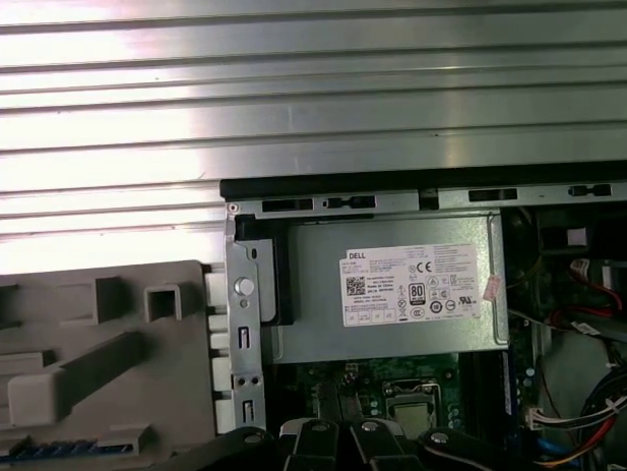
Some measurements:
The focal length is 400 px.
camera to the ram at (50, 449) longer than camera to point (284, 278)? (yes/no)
yes
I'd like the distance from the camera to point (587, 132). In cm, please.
39.2 cm
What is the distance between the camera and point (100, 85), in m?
0.383 m
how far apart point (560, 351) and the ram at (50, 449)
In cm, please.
47.3 cm
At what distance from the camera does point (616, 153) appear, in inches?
15.4 in
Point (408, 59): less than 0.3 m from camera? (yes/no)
no
